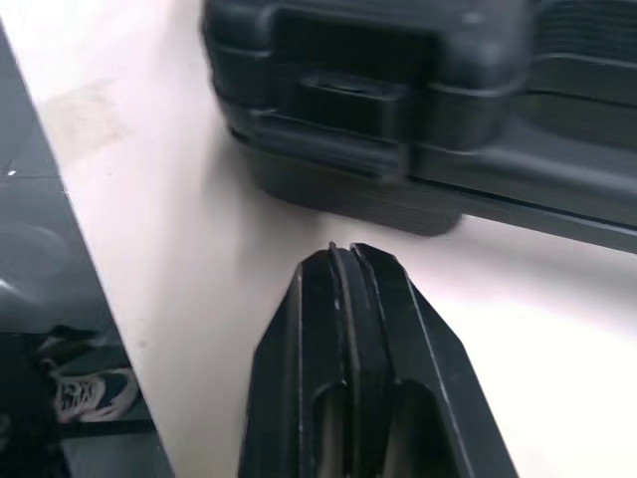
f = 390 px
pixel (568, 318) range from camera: 0.098 m
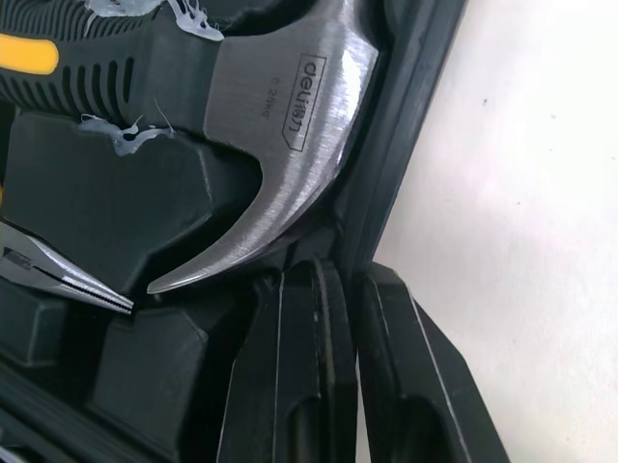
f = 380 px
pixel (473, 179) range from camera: 0.103 m
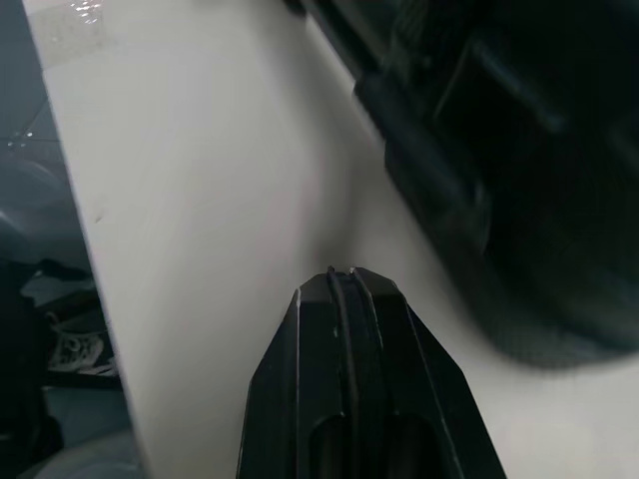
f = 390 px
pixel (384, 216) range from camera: 0.111 m
